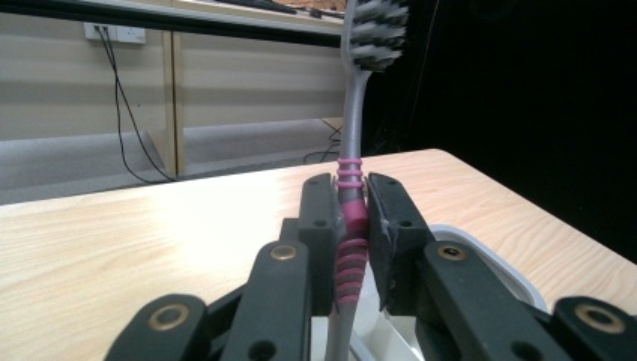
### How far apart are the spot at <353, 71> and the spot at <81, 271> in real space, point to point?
Approximately 0.280 m.

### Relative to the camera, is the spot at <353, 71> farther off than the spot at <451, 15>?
No.

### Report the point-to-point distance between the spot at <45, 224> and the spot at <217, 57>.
Approximately 1.151 m.

